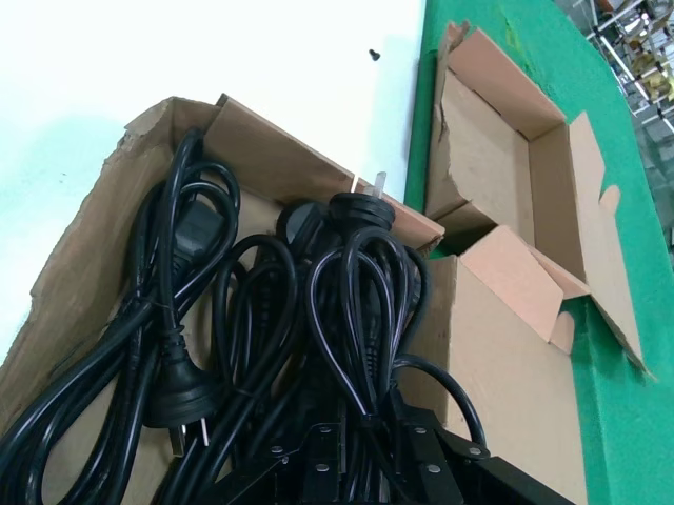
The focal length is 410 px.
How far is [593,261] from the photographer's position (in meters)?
0.46

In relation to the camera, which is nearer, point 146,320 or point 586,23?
point 146,320

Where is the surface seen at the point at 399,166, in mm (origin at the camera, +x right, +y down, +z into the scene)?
(56, -82, 382)

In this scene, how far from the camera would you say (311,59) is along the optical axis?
360 millimetres

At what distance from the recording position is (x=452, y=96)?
1.529 ft

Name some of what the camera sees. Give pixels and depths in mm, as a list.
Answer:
- carton [95, 222]: 184 mm

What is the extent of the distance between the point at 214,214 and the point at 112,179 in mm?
58

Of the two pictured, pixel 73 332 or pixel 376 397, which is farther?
pixel 73 332

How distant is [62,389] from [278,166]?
0.521ft

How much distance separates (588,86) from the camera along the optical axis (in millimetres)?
784

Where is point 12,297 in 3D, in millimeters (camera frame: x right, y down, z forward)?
(-149, 19, 185)

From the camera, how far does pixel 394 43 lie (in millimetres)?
447

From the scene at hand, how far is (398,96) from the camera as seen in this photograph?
418 mm

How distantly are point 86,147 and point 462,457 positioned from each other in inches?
9.32

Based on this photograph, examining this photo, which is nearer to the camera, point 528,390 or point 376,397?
point 376,397

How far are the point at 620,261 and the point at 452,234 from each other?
40.2cm

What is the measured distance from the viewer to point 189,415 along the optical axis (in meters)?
0.18

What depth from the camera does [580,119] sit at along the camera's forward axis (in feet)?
1.76
